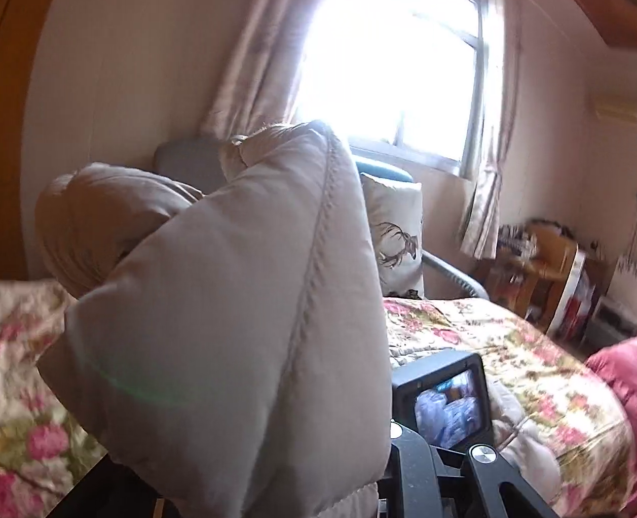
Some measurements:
What's the depth of the spot at column 425, row 178 in this frame? Round it. Use a full sentence. The distance from the camera to the spot at column 425, row 178 comes out to 1.8 metres.
What's the spatial distance between the spot at column 426, row 349 and the spot at column 164, row 139? Round it. Reply in plain English. Straight-line distance, the spot at column 426, row 349 to the spot at column 164, row 139: 1.3 metres.
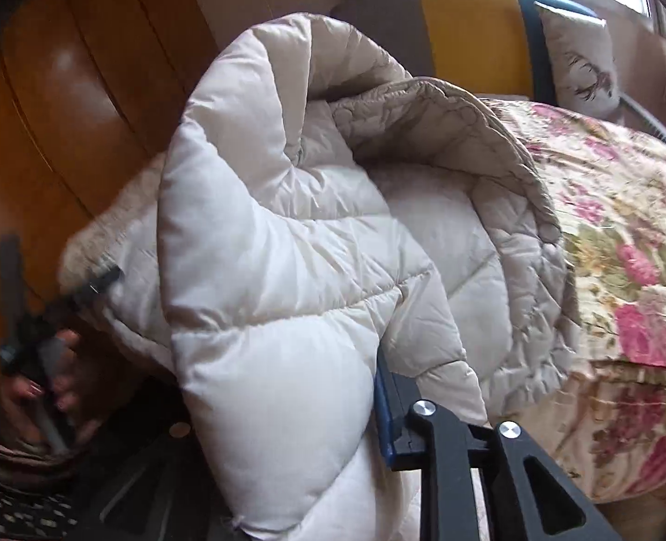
What's the depth of the spot at column 496, row 83 in this frame? Round it. Use a full sentence. The distance from the camera to the spot at column 496, row 83 comes out to 0.8 metres.
What's the spatial distance between the spot at column 516, row 73 and the spot at column 328, row 492? Round it. Reply in plain English. Straight-line distance, the spot at column 516, row 73 to the spot at column 328, row 492: 1.2 metres.
